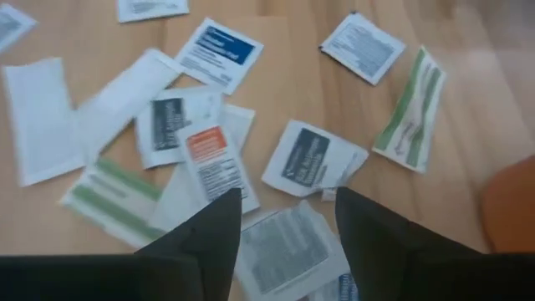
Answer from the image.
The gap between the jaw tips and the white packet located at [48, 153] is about 15.4 centimeters.
